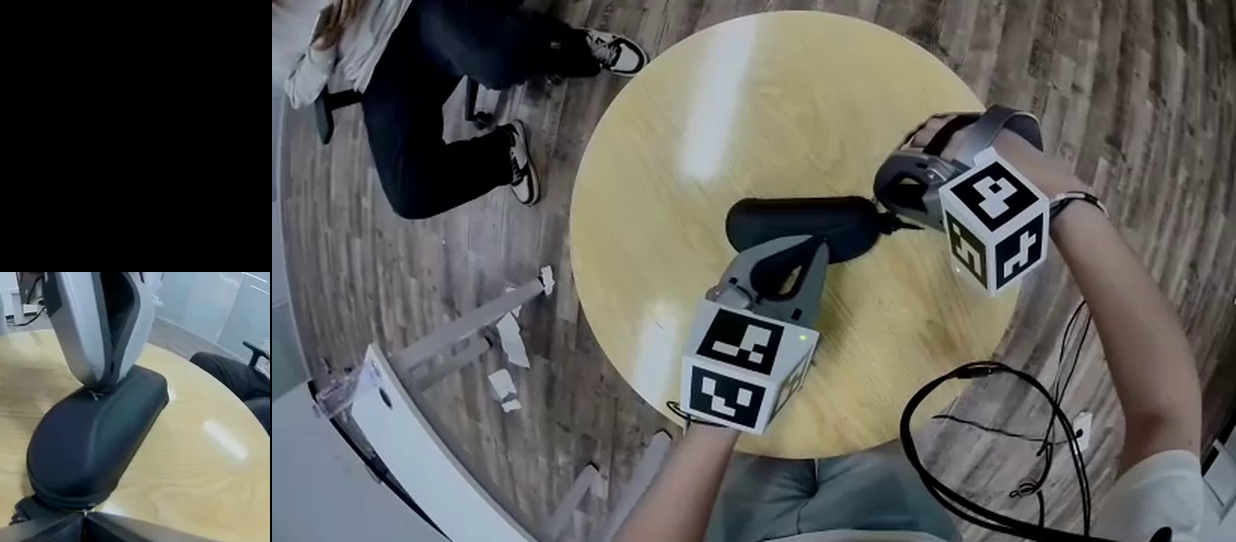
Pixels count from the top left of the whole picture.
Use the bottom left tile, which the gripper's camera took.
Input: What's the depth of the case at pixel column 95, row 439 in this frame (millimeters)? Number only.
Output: 93
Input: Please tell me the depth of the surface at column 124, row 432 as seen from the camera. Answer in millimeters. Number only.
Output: 110
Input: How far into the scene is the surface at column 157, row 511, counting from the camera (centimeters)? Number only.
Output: 12.7
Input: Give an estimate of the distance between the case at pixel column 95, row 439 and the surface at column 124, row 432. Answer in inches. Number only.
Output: 0.9
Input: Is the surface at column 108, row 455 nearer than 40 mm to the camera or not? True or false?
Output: false
